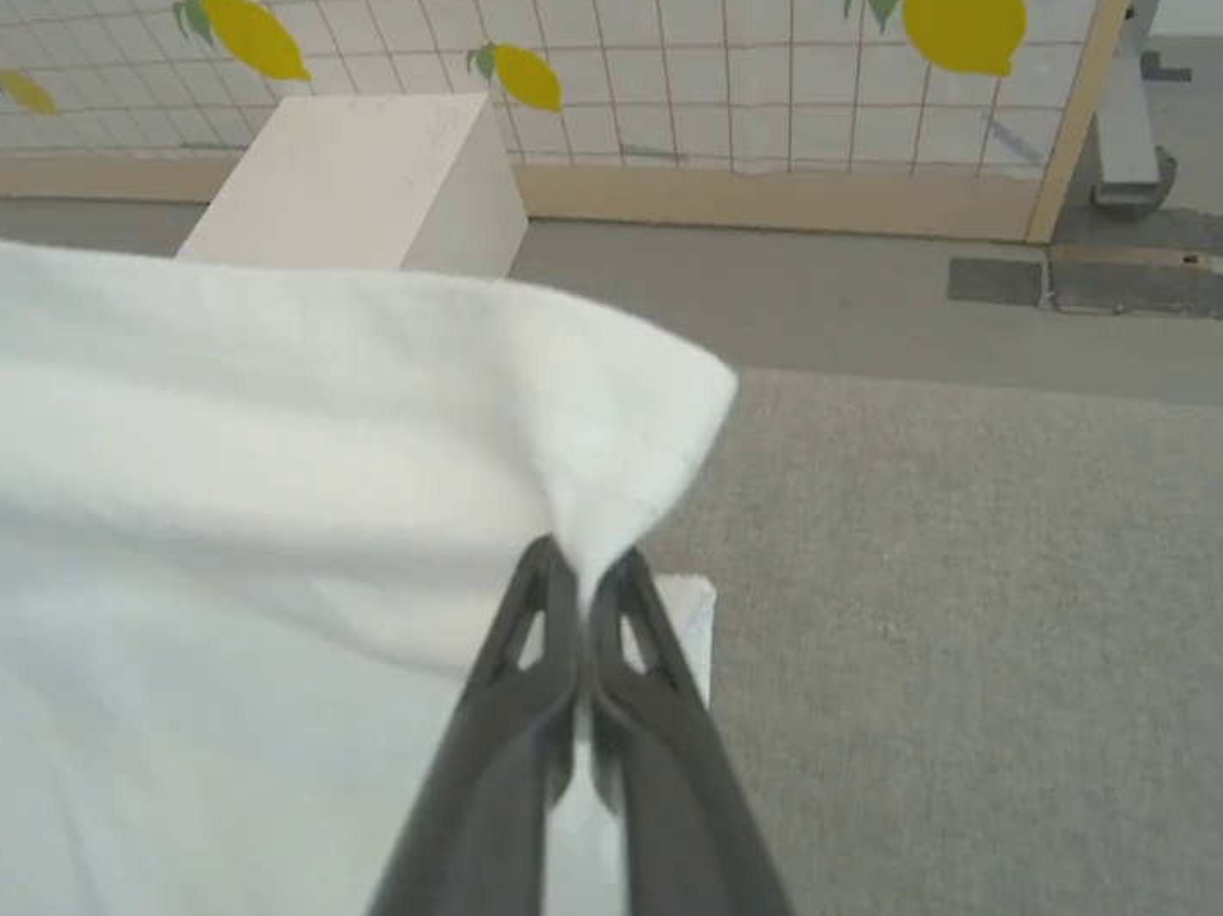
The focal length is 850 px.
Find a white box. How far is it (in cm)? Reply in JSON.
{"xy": [370, 184], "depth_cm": 71.5}
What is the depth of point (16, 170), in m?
1.053
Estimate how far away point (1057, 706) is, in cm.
18.3
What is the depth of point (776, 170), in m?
0.722
